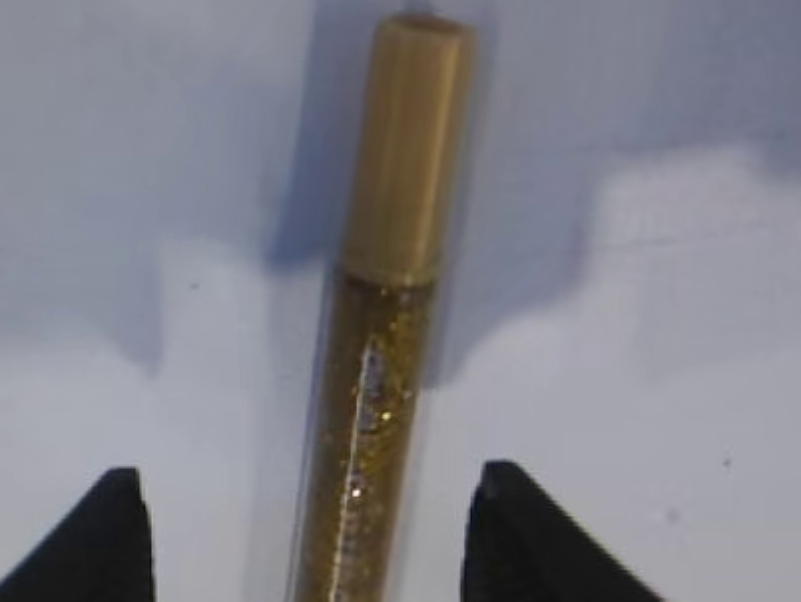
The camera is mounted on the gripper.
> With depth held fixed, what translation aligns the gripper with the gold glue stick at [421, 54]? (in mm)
14 to the right; 50 up
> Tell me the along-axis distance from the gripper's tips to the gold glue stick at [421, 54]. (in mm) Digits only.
18
